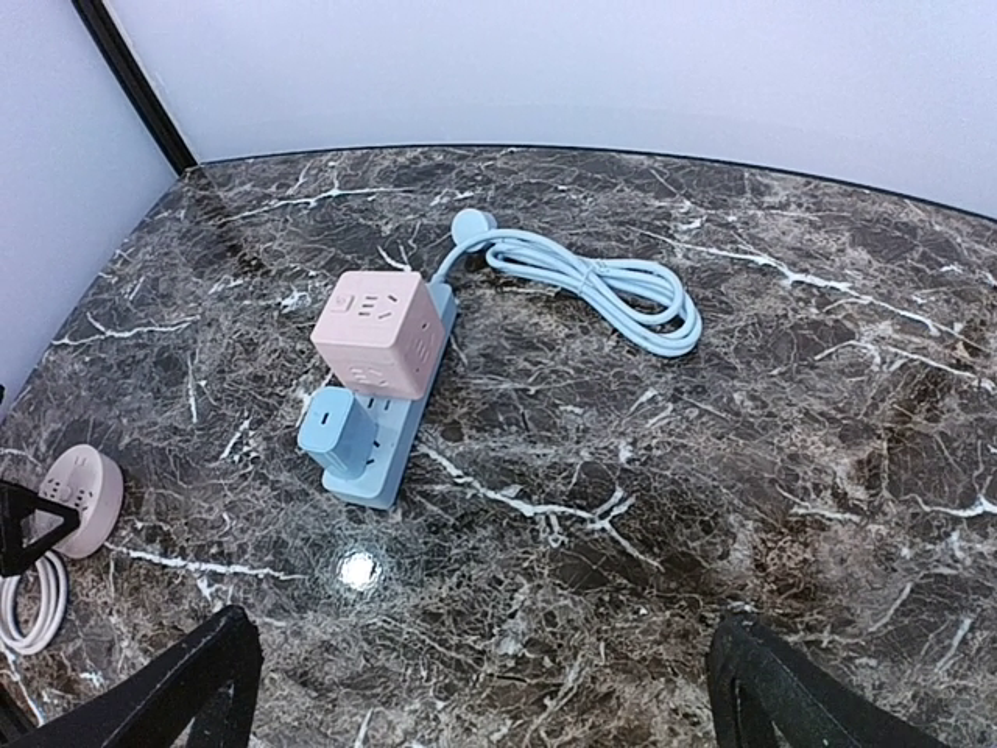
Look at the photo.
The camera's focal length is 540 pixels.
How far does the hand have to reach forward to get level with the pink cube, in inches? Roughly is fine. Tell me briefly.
The pink cube: 9 inches.
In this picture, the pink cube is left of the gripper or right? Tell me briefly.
For the pink cube, it's left.
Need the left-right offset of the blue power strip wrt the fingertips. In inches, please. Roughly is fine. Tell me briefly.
It comes to 3 inches to the left.
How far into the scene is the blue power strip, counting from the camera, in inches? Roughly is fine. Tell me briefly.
12 inches, roughly.
